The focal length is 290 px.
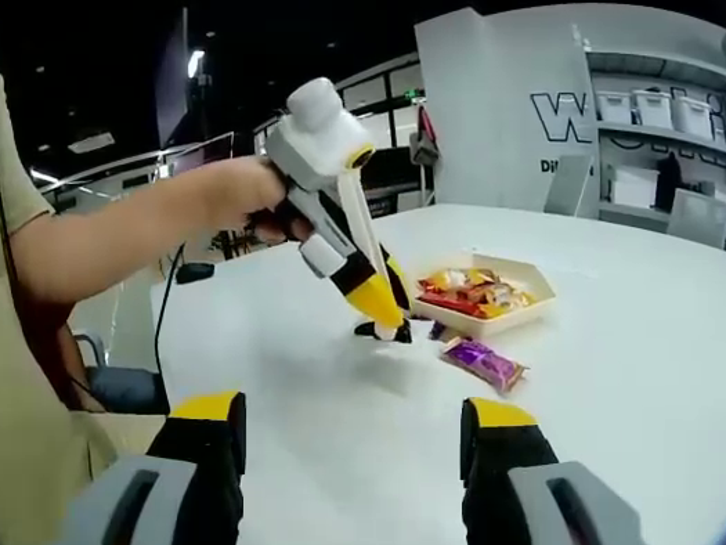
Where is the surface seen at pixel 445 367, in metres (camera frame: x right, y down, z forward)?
(0.079, 0.089, 0.258)

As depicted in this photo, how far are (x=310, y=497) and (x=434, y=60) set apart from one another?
3.090 m

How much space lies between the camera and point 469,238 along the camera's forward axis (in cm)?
67.9

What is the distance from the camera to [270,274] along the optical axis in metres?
0.563

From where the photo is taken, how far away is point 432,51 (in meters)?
2.179

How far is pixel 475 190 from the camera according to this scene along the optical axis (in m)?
2.500

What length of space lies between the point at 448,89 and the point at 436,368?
2.798 m

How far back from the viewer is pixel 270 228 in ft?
0.778

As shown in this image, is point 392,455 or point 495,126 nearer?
point 392,455

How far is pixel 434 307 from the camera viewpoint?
1.051 feet

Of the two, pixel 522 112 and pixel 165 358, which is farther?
pixel 522 112

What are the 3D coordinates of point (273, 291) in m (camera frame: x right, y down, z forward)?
(-0.153, 0.032, 0.482)

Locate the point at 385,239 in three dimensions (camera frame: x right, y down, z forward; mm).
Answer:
(56, -81, 730)

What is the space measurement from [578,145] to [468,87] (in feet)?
3.674

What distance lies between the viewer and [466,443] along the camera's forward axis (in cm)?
8.8

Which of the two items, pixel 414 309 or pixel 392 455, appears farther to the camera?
pixel 414 309

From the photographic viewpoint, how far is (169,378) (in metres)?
0.256

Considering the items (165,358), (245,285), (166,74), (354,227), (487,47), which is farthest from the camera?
(487,47)

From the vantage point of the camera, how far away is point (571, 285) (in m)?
0.372

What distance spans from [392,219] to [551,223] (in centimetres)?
54.7

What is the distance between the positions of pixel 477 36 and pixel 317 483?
10.016ft

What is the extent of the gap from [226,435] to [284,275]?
1.605 feet

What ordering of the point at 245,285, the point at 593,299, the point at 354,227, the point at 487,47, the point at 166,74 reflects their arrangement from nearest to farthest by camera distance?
the point at 354,227 < the point at 593,299 < the point at 245,285 < the point at 166,74 < the point at 487,47
